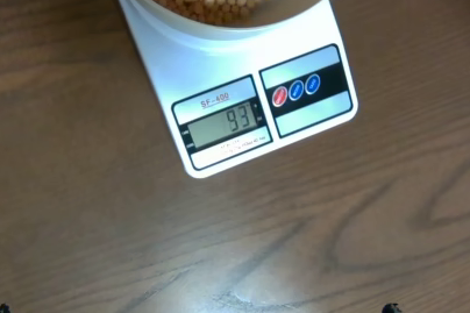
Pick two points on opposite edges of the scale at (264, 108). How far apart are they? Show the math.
Real size ≈ 15.1 cm
Edges: (153, 88), (334, 16)
Size in the image = √((334 - 153)² + (88 - 16)²) = 195 px
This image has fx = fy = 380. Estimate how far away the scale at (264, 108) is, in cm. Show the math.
Depth = focal length · real size / size in the image = 380 · 15.1 / 195 = 29.4 cm
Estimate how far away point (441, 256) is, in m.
0.342
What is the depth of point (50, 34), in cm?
28.9
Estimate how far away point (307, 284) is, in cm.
32.9
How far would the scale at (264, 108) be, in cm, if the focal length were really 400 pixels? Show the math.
Depth = focal length · real size / size in the image = 400 · 15.1 / 195 = 31.0 cm
